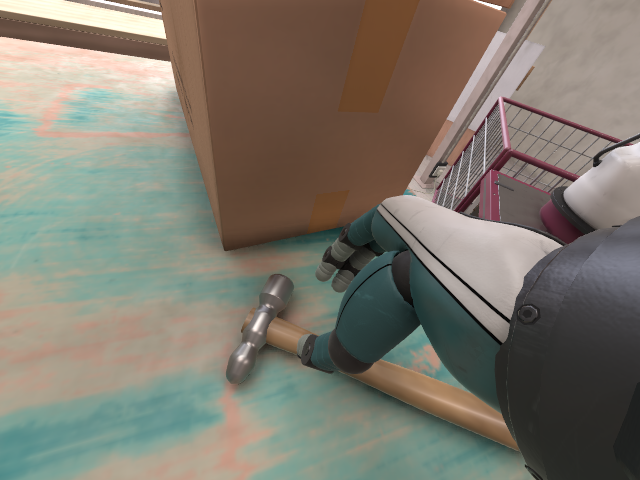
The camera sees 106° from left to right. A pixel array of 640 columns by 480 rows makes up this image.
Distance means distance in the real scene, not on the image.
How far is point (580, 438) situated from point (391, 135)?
0.287m

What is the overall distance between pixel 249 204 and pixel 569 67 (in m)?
3.816

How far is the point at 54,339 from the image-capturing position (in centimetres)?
20.5

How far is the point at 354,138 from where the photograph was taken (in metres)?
0.256

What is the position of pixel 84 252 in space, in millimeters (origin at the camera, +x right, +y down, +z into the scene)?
(-251, 13, 260)

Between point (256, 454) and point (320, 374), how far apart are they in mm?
75

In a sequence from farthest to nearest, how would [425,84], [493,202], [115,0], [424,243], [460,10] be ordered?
[115,0], [493,202], [425,84], [460,10], [424,243]

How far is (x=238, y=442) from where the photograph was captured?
0.186 metres

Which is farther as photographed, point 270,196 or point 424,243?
point 270,196

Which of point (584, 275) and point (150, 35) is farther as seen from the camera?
point (150, 35)

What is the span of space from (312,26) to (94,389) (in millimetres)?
313

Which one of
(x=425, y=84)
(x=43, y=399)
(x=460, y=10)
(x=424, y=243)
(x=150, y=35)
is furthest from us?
(x=150, y=35)

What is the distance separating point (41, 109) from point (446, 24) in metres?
0.607

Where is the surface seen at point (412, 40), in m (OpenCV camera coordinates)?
(0.078, -0.168, 0.206)

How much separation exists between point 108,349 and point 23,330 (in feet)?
0.230

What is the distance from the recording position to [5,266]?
23.4 cm

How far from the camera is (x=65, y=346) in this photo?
203 millimetres

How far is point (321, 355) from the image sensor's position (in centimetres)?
12.0

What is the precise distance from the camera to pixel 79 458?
0.539ft

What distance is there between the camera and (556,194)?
1.256 ft

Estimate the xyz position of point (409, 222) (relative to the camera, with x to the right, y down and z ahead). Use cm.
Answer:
(3.5, -0.7, 9.6)

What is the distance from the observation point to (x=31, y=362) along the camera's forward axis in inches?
7.55

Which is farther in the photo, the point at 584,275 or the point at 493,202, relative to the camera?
the point at 493,202
